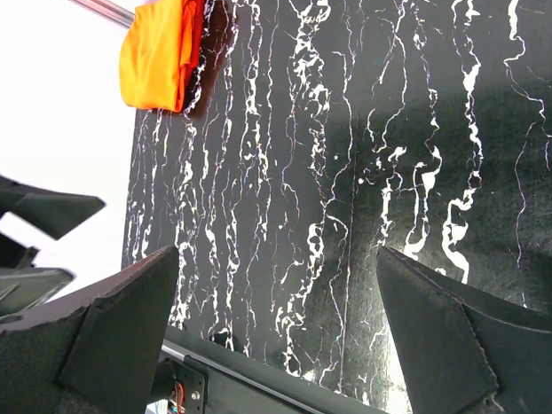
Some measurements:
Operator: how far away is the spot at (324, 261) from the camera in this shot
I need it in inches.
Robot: Close to 17.4 in.
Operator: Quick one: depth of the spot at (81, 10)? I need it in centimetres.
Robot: The spot at (81, 10) sits about 78.0 cm away.
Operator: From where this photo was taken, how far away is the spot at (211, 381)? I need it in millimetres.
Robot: It's about 558 mm away.
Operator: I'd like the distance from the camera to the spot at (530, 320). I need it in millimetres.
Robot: Looks like 71 mm.
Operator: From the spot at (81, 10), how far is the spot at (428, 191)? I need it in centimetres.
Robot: It comes to 84.3 cm.
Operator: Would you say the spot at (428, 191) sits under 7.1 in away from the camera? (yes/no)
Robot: No
